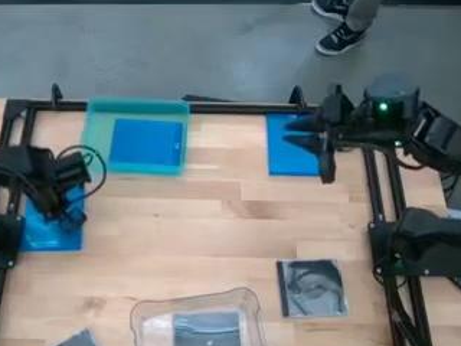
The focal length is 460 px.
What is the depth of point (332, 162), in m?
0.760
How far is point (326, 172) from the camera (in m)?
0.756
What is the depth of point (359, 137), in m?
0.766
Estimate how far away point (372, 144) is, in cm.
77.9
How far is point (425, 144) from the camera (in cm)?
69.9
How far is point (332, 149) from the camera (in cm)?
79.1
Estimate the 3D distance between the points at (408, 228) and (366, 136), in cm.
26.4
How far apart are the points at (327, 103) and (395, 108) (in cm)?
10.4
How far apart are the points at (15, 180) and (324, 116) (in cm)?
53.5
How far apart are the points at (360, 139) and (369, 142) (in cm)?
1.5
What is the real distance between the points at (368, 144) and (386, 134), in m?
0.035
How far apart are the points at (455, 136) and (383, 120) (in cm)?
10.8
